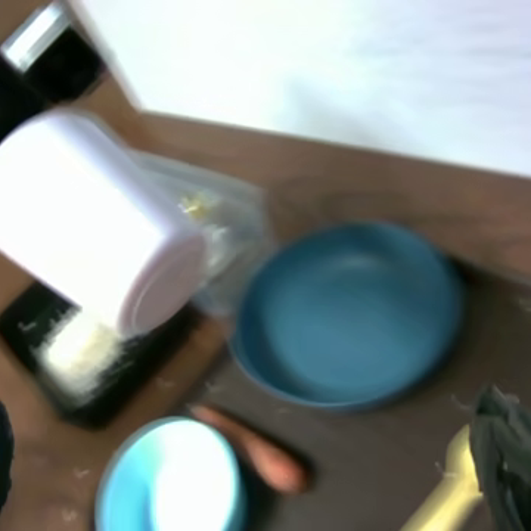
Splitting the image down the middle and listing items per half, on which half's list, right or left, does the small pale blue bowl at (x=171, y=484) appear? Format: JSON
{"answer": "left"}
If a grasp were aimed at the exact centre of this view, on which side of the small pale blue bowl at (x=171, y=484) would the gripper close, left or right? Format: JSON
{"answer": "right"}
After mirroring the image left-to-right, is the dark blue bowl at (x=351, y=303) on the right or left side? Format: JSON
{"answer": "left"}
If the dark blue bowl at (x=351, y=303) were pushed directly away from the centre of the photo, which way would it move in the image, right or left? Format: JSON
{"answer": "right"}
